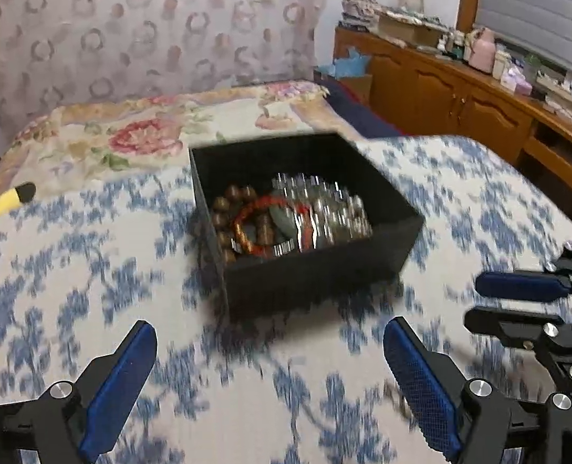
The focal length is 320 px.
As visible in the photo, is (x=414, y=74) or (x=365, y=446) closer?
(x=365, y=446)

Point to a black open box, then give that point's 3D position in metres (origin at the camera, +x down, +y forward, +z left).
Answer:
(324, 270), at (0.022, 0.182, -0.022)

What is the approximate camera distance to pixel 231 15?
1647mm

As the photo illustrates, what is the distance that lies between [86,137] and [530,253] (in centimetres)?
121.6

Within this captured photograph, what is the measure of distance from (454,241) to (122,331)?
272 mm

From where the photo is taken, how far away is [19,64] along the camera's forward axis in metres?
1.22

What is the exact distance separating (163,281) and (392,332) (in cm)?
15.9

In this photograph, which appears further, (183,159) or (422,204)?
(183,159)

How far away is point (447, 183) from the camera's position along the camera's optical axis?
0.33 m

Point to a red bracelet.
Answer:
(250, 227)

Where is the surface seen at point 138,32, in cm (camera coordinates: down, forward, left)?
(-118.3, 148.8, 84.7)

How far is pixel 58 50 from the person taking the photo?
131.2 cm

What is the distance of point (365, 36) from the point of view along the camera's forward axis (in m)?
1.73

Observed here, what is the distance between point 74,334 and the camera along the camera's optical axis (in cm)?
16.9

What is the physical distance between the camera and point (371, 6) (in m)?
1.68

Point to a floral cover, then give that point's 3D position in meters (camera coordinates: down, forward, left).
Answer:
(166, 125), at (-0.375, 1.032, 0.415)

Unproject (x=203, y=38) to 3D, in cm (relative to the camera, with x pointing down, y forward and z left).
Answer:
(-119.8, 168.2, 49.2)

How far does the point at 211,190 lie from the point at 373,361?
0.581ft

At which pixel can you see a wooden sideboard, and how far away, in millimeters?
[481,104], 1174 millimeters

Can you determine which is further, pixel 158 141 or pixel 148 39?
pixel 148 39

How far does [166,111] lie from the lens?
1116 millimetres
